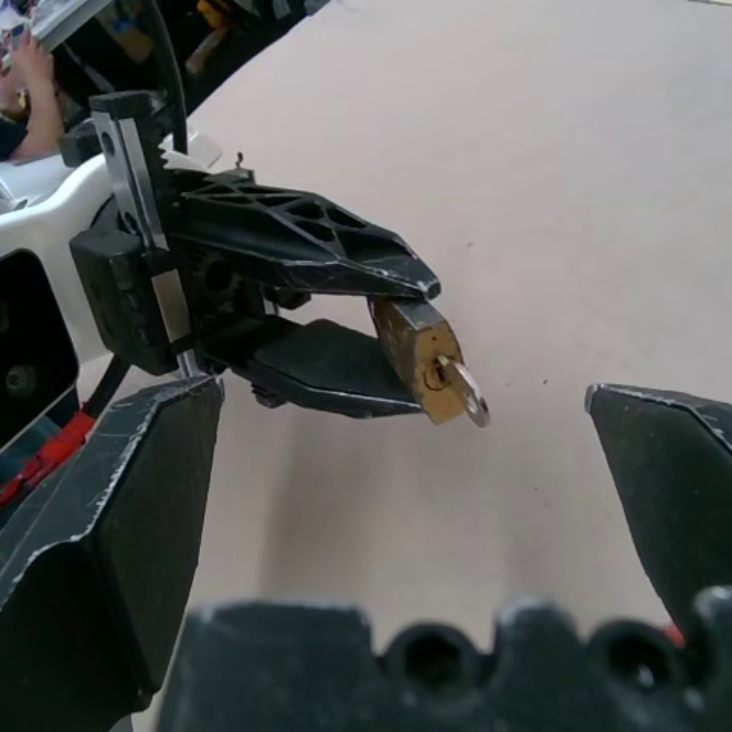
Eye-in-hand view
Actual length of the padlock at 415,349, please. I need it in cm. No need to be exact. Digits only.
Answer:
3
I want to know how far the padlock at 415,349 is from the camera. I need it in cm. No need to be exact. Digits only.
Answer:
12
